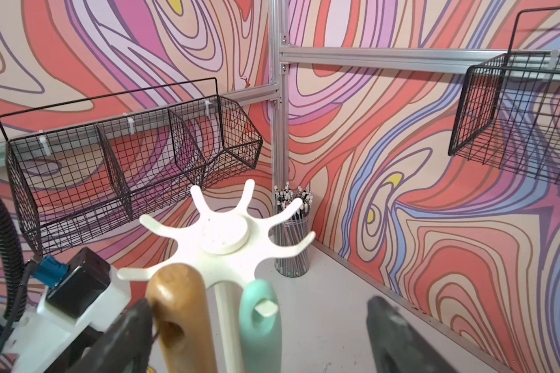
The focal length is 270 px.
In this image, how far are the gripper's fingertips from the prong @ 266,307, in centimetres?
~2.1cm
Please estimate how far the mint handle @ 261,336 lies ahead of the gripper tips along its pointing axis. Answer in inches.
~0.4in
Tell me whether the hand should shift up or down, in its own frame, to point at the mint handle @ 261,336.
down
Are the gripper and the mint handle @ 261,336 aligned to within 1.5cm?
no
